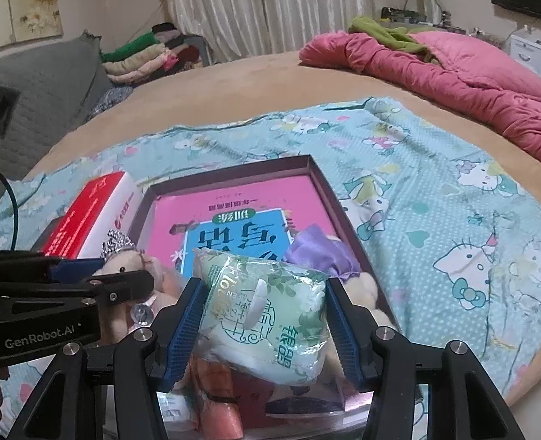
[INFO] closest to lens, the spot at (317, 39) or the spot at (272, 263): The spot at (272, 263)
[INFO] more remote of the spot at (433, 62) and the spot at (325, 394): The spot at (433, 62)
[INFO] camera-to-spot at (192, 405) distance: 5.3 inches
